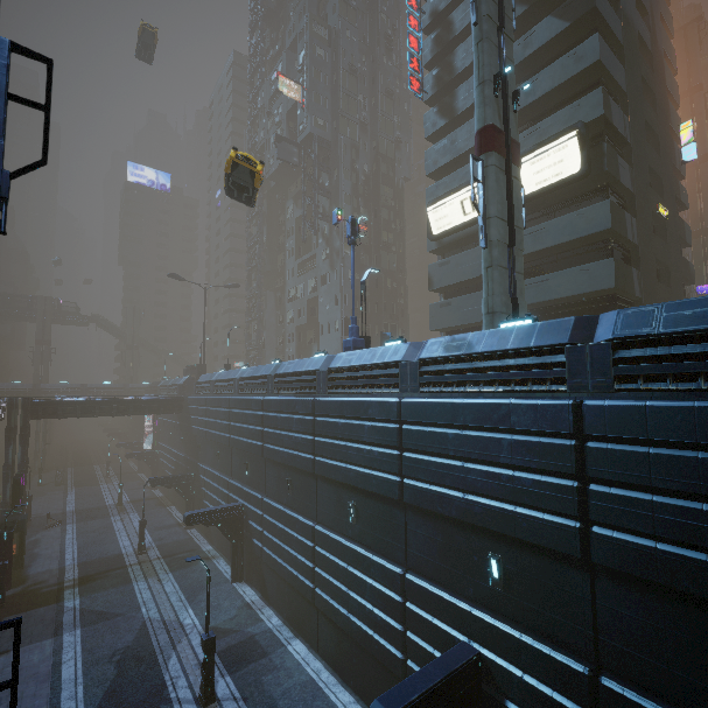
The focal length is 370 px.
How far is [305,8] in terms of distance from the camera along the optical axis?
4964cm

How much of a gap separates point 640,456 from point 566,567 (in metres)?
3.34

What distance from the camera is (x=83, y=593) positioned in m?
22.9

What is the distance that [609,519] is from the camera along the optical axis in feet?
26.2

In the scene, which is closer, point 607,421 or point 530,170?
point 607,421

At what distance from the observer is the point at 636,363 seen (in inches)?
328

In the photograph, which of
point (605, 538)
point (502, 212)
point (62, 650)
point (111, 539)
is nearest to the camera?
point (605, 538)

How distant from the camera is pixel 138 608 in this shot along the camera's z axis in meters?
21.2

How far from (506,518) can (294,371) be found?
13743 mm

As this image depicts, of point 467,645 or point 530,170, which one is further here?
point 530,170

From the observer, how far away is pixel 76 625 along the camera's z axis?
64.4 ft

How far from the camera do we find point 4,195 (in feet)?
19.3

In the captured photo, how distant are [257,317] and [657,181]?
148ft

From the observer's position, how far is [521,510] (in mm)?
9584

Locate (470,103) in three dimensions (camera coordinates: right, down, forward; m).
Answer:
(8.02, -17.18, 25.91)

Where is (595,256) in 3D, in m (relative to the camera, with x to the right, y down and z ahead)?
(13.14, -5.31, 20.31)

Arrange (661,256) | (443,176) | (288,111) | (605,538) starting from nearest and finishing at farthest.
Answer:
(605,538), (661,256), (443,176), (288,111)

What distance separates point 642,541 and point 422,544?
6.57m

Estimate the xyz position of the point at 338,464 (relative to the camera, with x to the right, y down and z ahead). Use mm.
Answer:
(-653, 4832, 16142)

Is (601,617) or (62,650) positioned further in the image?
(62,650)

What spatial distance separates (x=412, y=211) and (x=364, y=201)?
34.3m

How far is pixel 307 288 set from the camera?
48.2 m

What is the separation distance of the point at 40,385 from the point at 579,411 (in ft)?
243
